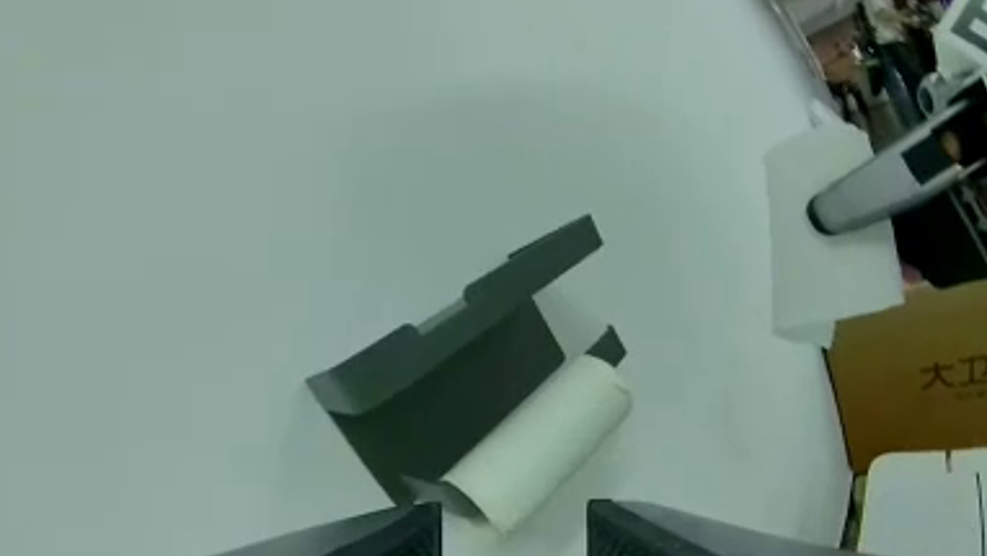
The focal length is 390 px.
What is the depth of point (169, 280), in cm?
17.0
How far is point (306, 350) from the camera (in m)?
0.21
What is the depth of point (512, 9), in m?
0.38
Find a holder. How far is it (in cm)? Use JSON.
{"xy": [456, 371], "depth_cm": 25.0}
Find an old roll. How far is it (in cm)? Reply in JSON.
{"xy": [536, 443], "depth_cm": 22.4}
